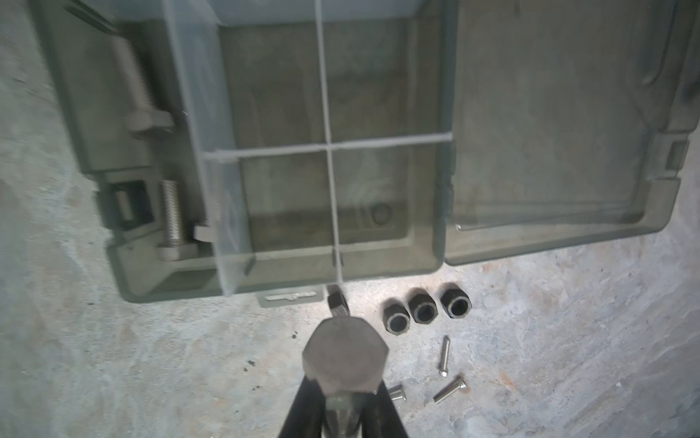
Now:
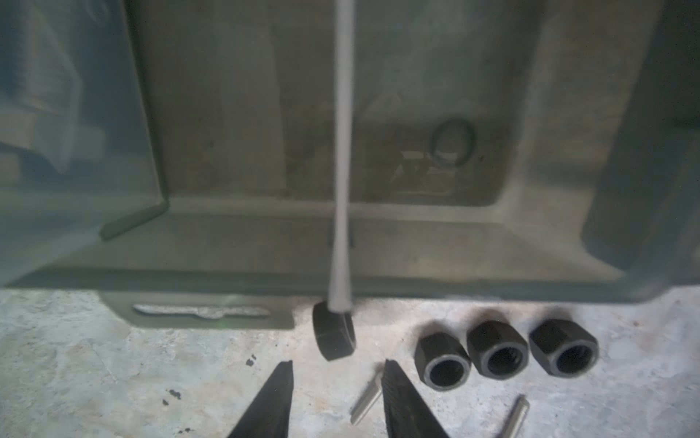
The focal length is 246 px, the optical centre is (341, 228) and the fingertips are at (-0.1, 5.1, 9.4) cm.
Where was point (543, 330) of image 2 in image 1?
[445, 295]
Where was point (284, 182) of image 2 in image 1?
[307, 240]
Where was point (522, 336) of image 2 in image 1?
[434, 300]
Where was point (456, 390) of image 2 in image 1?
[407, 335]
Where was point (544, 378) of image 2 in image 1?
[455, 323]
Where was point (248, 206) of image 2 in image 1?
[290, 252]
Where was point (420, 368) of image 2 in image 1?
[385, 324]
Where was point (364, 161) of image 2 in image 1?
[343, 226]
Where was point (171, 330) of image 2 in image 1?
[252, 322]
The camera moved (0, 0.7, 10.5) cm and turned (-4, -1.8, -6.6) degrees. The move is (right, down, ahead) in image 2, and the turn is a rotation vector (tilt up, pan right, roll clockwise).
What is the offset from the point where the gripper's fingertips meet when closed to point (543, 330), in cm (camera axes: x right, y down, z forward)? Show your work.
In image 1: (445, 295)
Lens distortion: small
Without the rotation = (445, 295) rotated by (4, 1.8, 6.6) degrees = (445, 289)
Disparity in x = 445 - 543 = -98 px
Pixels from centre = 445 - 341 = 104 px
Depth = (focal length · move right - pixels from centre · move ahead) / disparity = (246 · 0 - 104 · 10.5) / (-98) = (0 - 1092) / (-98) = -1092 / (-98) = 11.1 cm
Right of the camera ≈ 9.2 cm
Down from the camera ≈ 4.3 cm
Offset = (right, down, depth) - fingertips = (9.2, 4.3, 11.1) - (-0.1, 5.1, 9.4) = (9.3, -0.8, 1.7) cm
Would the fingertips close on that exact spot? no
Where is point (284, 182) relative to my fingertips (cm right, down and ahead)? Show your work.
In image 1: (307, 240)
Lens distortion: small, but non-square pixels can throw off triangulation
Depth by eye ≈ 9.1 cm
Right of the camera = (x - centre x) · depth / focal length = (284 - 341) · 9.1 / 246 = -2.1 cm
Down from the camera = (y - centre y) · depth / focal length = (182 - 228) · 9.1 / 246 = -1.7 cm
Offset = (right, down, depth) - fingertips = (-2.1, -1.7, 9.1) - (-0.1, 5.1, 9.4) = (-2.0, -6.8, -0.3) cm
Would the fingertips close on that exact spot? no
